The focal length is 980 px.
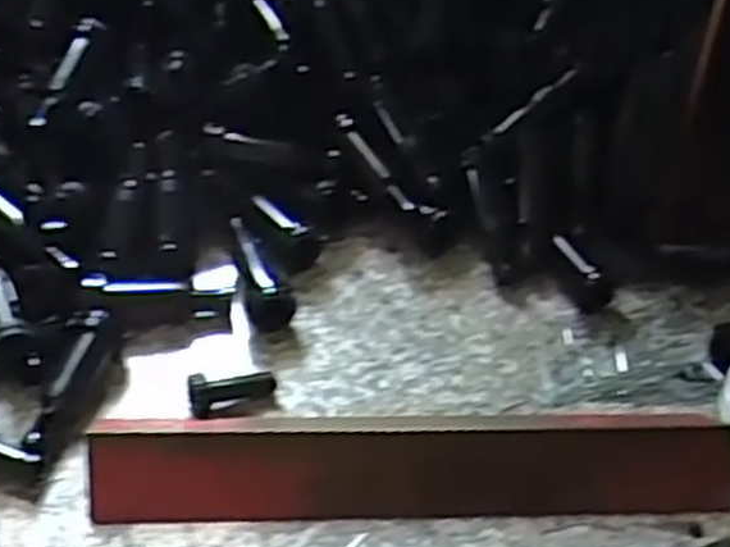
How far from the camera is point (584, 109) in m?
0.522

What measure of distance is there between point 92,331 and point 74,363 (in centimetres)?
2.0

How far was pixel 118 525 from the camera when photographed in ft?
1.228

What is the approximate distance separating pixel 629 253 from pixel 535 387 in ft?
0.308

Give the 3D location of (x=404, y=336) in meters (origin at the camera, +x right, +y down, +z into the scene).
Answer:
(0.018, 0.030, 0.461)

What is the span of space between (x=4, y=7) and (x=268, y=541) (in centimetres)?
34.4

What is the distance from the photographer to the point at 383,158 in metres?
0.504

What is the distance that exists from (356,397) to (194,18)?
0.702 feet

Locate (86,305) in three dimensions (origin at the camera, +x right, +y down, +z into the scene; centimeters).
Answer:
(-12.4, 1.5, 43.6)

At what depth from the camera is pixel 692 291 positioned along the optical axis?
0.497 metres

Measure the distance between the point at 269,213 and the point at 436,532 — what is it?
7.15 inches

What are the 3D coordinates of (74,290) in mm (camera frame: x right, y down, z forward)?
(-129, 8, 437)

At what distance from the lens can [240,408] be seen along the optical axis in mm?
418

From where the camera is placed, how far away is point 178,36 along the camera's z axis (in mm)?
515

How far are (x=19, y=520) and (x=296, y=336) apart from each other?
0.145 metres

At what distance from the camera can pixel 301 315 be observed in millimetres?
463

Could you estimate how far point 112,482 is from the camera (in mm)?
376

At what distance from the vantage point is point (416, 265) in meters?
0.495
